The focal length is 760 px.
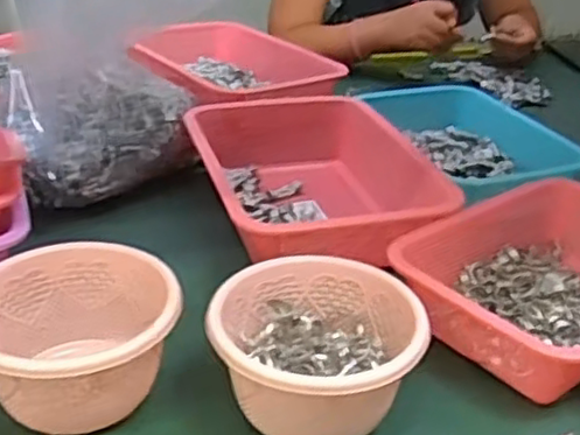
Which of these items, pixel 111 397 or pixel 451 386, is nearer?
pixel 111 397

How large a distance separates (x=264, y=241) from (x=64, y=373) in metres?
0.240

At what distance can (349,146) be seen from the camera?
0.953 m

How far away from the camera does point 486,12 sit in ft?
4.913

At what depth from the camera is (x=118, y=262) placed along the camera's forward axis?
59.6 centimetres

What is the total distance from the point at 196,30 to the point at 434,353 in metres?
0.777

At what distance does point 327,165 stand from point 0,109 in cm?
39.4

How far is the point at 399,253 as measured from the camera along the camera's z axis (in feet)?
2.092

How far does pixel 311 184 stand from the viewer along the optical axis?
951 millimetres

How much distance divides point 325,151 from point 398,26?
342mm

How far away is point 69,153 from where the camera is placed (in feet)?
2.764

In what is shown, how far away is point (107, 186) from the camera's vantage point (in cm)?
83.5

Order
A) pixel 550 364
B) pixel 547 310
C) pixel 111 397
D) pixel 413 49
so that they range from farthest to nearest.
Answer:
pixel 413 49
pixel 547 310
pixel 550 364
pixel 111 397

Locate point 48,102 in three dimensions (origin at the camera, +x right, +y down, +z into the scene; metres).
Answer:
(-0.260, -0.124, 0.817)

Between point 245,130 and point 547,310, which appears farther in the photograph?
point 245,130

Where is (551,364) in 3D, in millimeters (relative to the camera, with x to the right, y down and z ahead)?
(196, 110, 570)

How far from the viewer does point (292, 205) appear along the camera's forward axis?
0.832 metres

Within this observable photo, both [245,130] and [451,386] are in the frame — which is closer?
[451,386]

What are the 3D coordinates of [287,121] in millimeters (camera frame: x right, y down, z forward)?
(-3, -119, 937)

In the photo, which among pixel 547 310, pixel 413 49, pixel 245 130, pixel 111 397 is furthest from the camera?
pixel 413 49

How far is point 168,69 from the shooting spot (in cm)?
96.1

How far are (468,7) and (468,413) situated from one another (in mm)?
1068

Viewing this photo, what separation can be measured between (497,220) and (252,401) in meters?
0.332
